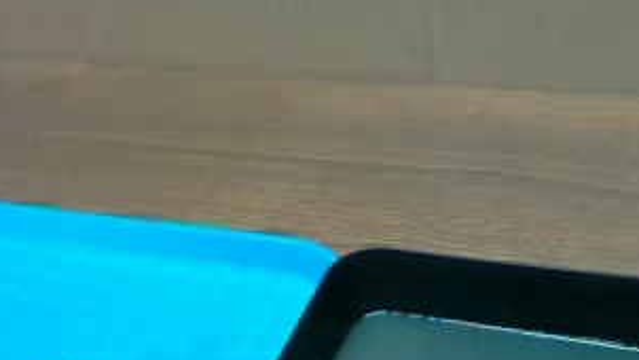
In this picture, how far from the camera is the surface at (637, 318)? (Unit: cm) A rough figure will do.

roughly 32 cm

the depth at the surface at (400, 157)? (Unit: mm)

roughly 538 mm

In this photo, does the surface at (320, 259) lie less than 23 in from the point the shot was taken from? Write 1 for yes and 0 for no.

1

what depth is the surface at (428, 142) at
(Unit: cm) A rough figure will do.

roughly 56 cm

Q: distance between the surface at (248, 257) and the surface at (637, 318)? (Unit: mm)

roughly 227 mm

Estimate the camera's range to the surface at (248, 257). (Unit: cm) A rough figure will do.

roughly 43 cm

